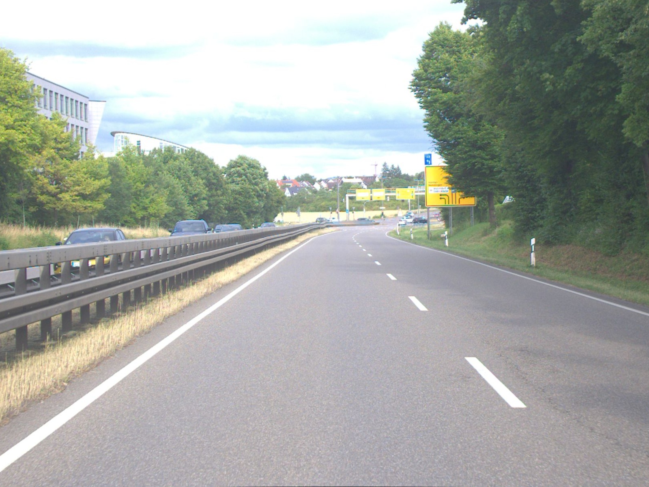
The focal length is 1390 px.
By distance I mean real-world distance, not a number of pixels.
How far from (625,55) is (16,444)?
1180 inches

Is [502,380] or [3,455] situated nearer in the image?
[3,455]

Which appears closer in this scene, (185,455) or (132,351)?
(185,455)

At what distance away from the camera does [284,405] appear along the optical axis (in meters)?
11.4

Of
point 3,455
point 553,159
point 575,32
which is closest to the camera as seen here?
point 3,455

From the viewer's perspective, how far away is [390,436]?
976cm

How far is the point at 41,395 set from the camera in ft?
38.1

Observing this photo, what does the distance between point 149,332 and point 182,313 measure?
12.0ft

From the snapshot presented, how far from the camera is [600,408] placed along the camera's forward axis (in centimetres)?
1126

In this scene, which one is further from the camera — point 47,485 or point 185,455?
point 185,455

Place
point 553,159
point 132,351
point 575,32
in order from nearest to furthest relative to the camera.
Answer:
point 132,351 → point 575,32 → point 553,159

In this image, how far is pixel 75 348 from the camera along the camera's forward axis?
50.7 ft

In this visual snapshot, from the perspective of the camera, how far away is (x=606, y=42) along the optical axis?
37.6m

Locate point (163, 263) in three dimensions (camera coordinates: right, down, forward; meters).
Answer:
(-3.02, 0.37, 26.07)

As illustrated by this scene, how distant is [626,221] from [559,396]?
3937 centimetres

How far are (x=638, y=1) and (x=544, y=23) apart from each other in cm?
1569

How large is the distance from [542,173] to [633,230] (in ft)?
61.7

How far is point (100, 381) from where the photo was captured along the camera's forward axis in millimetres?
13185

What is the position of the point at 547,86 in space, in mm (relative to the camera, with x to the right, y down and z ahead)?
(7355, -5138, 45737)

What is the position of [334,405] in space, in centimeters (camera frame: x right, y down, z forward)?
(8, 132, 1142)

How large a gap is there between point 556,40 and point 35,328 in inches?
1271

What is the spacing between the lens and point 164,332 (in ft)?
60.8

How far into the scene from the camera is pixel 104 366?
14.2m
